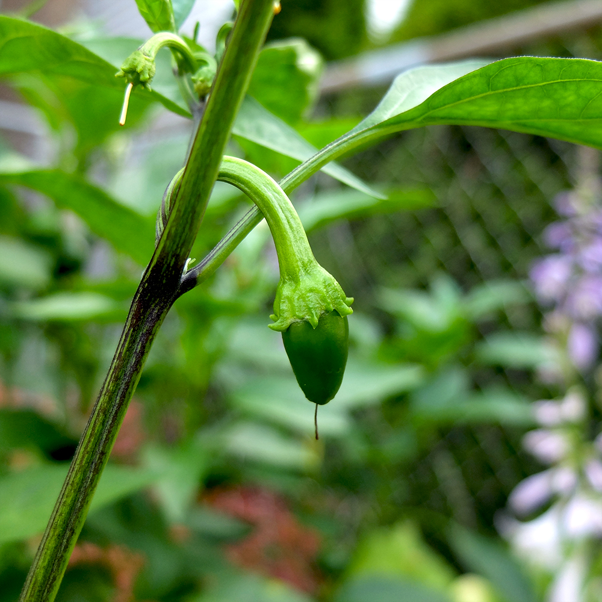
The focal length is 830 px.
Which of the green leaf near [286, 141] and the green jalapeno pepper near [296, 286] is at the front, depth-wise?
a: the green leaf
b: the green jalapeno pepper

b: the green jalapeno pepper

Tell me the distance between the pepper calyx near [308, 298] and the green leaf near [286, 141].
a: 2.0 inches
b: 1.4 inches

a: 2.0 inches

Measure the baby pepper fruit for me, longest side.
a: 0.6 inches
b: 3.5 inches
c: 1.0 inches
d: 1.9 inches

a: 0.6 inches

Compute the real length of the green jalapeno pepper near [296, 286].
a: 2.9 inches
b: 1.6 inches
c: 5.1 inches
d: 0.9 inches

b: 1.6 inches

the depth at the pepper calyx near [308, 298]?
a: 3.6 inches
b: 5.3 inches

b: 5.3 inches

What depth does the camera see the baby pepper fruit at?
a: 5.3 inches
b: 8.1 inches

a: 5.3 inches

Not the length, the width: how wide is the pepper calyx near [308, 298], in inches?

0.5 inches

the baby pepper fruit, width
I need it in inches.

0.4 inches

